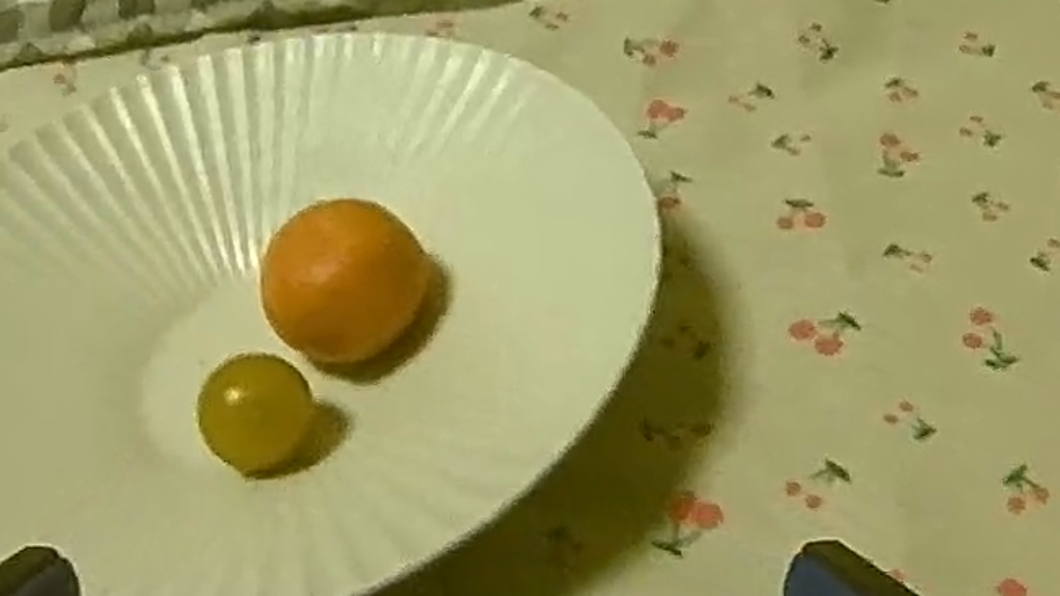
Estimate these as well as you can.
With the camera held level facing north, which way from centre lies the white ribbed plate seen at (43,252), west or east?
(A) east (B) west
(B) west
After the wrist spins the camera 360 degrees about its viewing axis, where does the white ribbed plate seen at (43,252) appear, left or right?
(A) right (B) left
(B) left
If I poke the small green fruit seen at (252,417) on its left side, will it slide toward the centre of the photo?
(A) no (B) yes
(B) yes
